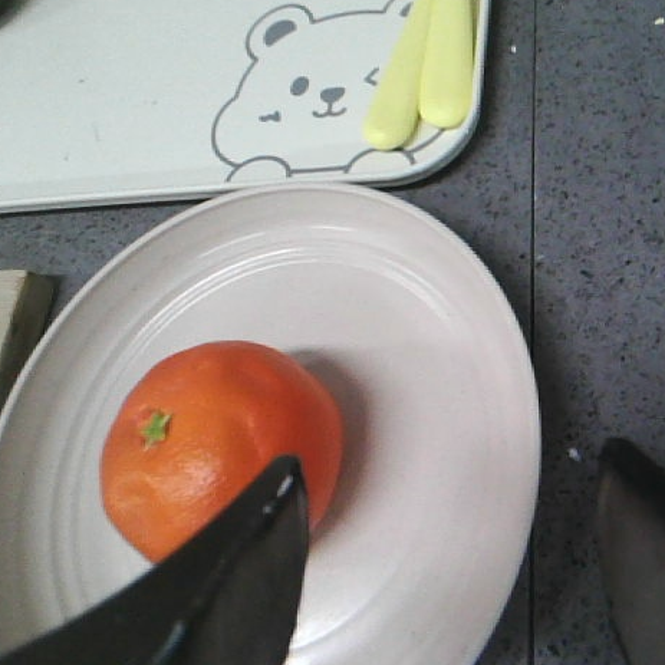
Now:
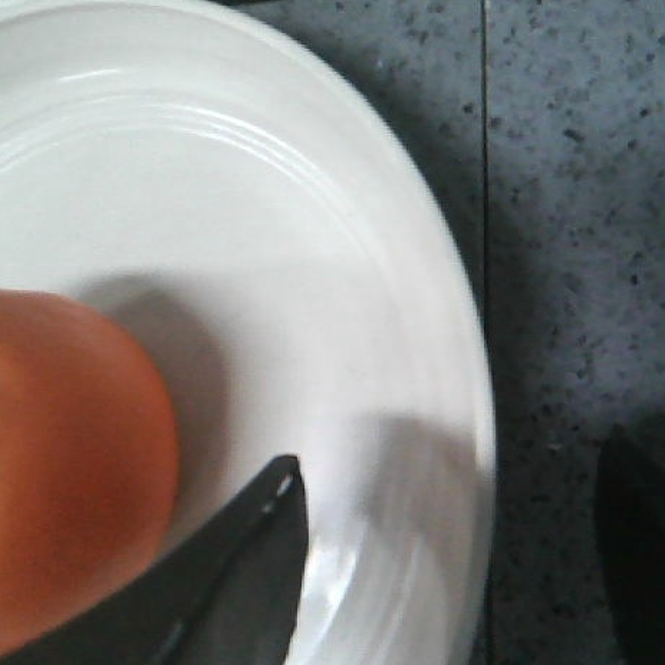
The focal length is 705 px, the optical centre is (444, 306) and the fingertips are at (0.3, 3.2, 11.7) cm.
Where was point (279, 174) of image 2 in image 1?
[407, 290]
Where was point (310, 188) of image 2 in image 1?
[427, 299]
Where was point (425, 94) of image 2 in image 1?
[496, 247]
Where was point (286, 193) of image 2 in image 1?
[411, 302]
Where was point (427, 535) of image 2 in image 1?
[497, 501]
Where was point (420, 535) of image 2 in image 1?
[492, 501]
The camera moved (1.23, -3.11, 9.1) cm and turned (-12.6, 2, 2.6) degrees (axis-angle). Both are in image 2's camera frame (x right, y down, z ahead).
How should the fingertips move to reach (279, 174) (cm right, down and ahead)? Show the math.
Same point in image 1: (407, 290)
Lens distortion: small
Without the rotation = (407, 290) rotated by (12.6, -2, -2.6) degrees = (376, 134)
Disparity in x = 376 - 279 = 97 px
Pixels from centre = 376 - 444 = -68 px
Depth = (focal length * move right - pixels from centre * move ahead) / disparity = (705 * 1.23 - (-68) * 9.1) / 97 = (867.15 - (-618.8)) / 97 = 1485.95 / 97 = 15.3 cm
Right of the camera = (x - centre x) * depth / focal length = (279 - 444) * 15.3 / 705 = -3.6 cm
Down from the camera = (y - centre y) * depth / focal length = (174 - 306) * 15.3 / 705 = -2.9 cm
Offset = (right, down, depth) - fingertips = (-3.6, -2.9, 15.3) - (0.3, 3.2, 11.7) = (-3.9, -6.1, 3.6) cm
Between the fingers? no
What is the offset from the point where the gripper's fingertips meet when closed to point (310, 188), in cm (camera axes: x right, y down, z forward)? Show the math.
Same point in image 1: (427, 299)
Lens distortion: small
Without the rotation = (427, 299) rotated by (12.6, -2, -2.6) degrees = (398, 142)
Disparity in x = 398 - 310 = 88 px
Pixels from centre = 398 - 444 = -46 px
Depth = (focal length * move right - pixels from centre * move ahead) / disparity = (705 * 1.23 - (-46) * 9.1) / 88 = (867.15 - (-418.6)) / 88 = 1285.75 / 88 = 14.6 cm
Right of the camera = (x - centre x) * depth / focal length = (310 - 444) * 14.6 / 705 = -2.8 cm
Down from the camera = (y - centre y) * depth / focal length = (188 - 306) * 14.6 / 705 = -2.4 cm
Offset = (right, down, depth) - fingertips = (-2.8, -2.4, 14.6) - (0.3, 3.2, 11.7) = (-3.1, -5.6, 2.9) cm
Between the fingers? no
